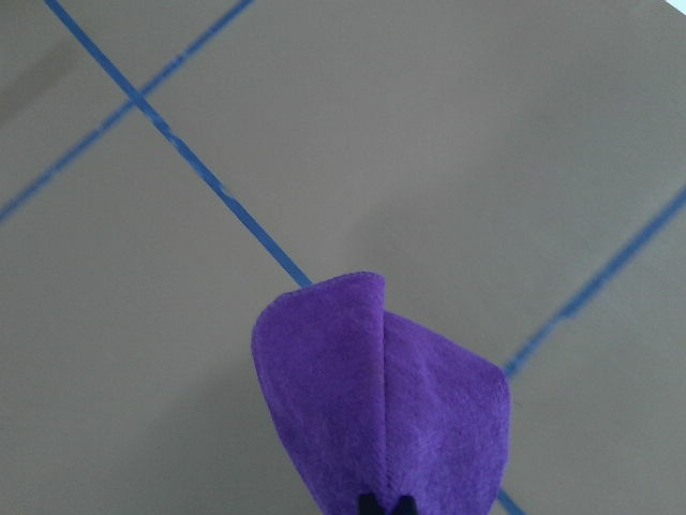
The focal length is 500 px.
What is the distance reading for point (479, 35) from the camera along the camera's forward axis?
44.8cm

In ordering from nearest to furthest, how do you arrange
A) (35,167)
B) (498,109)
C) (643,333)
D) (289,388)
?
(289,388) → (643,333) → (498,109) → (35,167)

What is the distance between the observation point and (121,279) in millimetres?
425

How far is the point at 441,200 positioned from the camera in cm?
41.5

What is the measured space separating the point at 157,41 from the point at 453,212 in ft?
1.082

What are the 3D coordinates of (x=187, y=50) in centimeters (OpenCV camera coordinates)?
(-15.1, -19.6, 47.5)

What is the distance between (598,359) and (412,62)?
0.965 feet

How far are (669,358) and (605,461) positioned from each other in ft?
0.299

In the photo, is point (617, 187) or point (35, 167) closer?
point (617, 187)

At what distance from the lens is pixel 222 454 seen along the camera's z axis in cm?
38.3

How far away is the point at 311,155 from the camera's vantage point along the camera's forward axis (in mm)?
436

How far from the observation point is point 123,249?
431mm

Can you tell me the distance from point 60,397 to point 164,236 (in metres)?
0.156

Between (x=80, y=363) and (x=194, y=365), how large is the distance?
0.098 meters

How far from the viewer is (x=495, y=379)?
7.48 inches

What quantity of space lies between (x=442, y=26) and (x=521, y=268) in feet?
0.767

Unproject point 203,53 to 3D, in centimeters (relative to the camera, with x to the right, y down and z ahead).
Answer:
(-13.5, -19.3, 47.2)

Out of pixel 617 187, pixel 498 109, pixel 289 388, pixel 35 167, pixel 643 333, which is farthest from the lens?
pixel 35 167

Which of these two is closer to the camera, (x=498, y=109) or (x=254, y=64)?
(x=498, y=109)

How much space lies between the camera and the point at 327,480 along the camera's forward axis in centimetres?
14.9

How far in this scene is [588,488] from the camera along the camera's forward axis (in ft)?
1.165

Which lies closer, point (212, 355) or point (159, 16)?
point (212, 355)

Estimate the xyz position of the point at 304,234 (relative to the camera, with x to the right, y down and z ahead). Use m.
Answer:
(-0.033, -0.018, 0.419)
